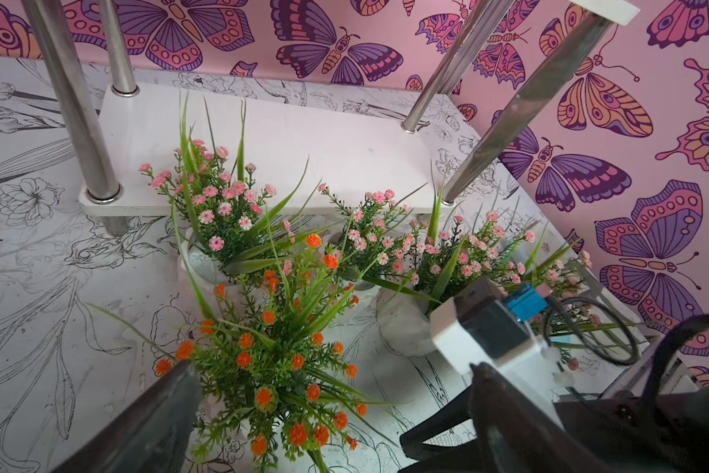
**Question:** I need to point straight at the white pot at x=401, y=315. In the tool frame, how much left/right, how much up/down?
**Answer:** Right 7.7 centimeters, then down 17.4 centimeters

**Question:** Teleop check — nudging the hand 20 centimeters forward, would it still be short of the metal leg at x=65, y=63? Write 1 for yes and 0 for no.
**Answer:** 0

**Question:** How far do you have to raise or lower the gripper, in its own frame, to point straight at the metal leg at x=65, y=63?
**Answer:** Up 8.0 centimeters

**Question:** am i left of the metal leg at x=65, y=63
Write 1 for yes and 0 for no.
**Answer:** 0

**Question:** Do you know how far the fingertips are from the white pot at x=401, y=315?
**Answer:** About 27.3 centimeters

